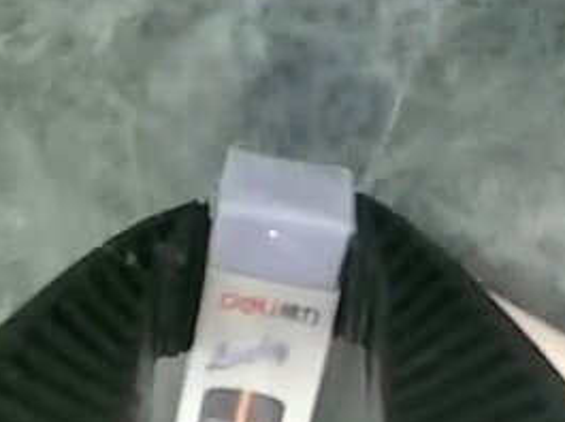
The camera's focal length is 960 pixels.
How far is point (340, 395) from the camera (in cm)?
14.1
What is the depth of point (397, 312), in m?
0.108
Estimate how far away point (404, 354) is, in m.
0.102
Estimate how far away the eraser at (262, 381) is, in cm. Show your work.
True span ~ 1.7 cm
Edges: (187, 367), (318, 393)
Apparent span = sqrt((318 - 187)**2 + (393 - 367)**2) = 134 px
Depth = focal length * true span / apparent span = 960 * 1.7 / 134 = 12.2 cm
